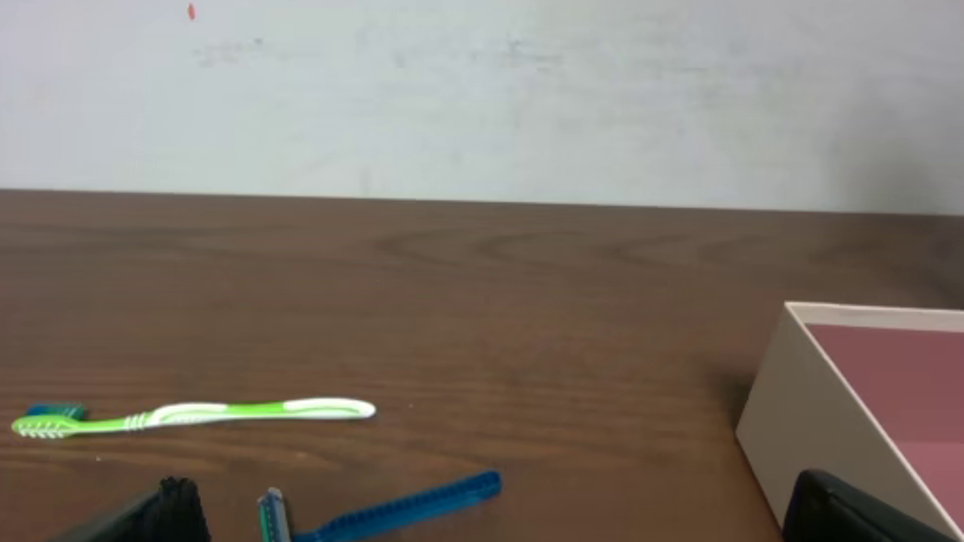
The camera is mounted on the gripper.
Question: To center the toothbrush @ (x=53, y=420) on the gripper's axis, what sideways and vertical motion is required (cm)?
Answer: You'd move 23.2 cm left and 13.7 cm down.

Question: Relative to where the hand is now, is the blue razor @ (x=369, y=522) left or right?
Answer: Left, that's it.

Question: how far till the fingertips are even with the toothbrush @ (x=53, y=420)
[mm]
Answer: Around 193 mm to go.

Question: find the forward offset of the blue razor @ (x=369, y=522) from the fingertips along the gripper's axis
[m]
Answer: Around 0.137 m forward.

